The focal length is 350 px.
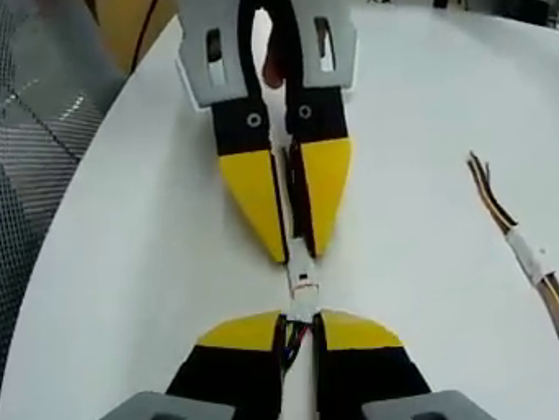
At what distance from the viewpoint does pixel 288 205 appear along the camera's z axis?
171 millimetres

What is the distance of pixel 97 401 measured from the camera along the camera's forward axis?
0.104 meters

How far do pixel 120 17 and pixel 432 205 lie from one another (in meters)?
2.017

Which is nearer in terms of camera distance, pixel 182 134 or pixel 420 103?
pixel 182 134

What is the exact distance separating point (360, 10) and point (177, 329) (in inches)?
20.98

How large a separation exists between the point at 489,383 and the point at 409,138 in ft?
0.537

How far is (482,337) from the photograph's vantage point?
118 mm

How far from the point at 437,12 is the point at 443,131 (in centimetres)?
45.2

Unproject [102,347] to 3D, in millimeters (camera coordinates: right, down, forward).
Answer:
(-72, 59, 121)

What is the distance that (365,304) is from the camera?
0.443 ft

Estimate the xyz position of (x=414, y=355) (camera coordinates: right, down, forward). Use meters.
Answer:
(0.050, 0.058, 0.118)

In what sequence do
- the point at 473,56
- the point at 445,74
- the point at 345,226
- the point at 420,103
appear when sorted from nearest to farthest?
1. the point at 345,226
2. the point at 420,103
3. the point at 445,74
4. the point at 473,56

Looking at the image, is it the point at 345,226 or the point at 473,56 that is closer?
the point at 345,226

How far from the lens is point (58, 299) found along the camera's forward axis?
0.134 meters

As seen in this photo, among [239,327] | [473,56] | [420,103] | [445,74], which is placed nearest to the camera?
[239,327]

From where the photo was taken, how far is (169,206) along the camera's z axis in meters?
0.177

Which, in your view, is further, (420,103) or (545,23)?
(545,23)

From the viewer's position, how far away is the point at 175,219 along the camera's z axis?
17.0 cm

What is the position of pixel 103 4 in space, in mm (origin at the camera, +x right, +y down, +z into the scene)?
(-1014, -1114, 1504)

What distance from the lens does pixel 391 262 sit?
149mm

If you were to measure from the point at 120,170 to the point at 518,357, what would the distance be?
232mm

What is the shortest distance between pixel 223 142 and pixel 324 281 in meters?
0.071

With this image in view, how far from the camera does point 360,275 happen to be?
14.6cm
